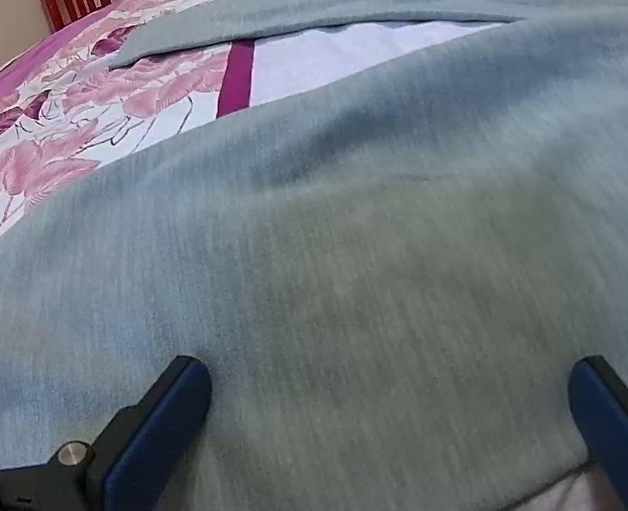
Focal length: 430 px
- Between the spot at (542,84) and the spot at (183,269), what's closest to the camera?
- The spot at (183,269).
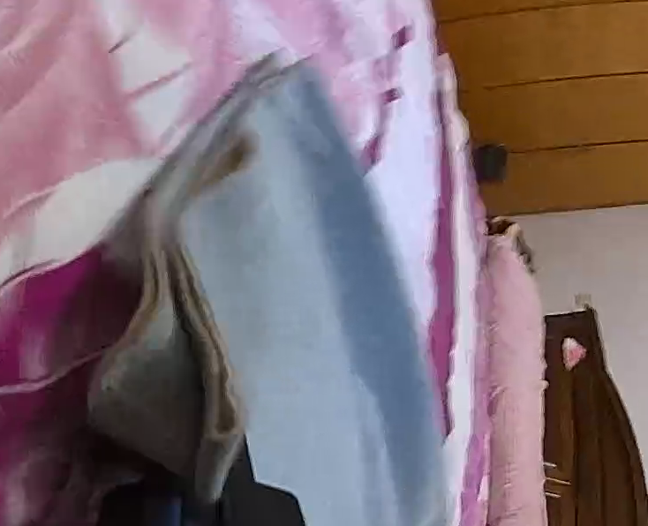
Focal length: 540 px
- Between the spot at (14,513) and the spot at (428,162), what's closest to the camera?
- The spot at (14,513).
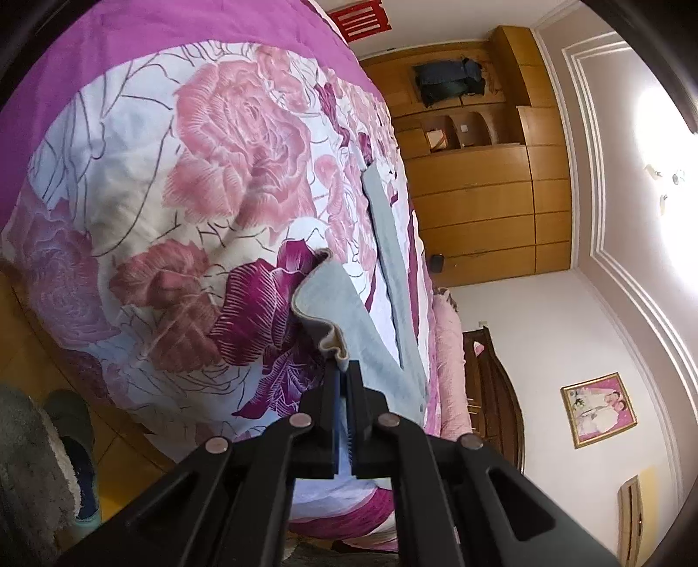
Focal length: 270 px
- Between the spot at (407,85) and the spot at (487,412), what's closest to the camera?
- The spot at (487,412).
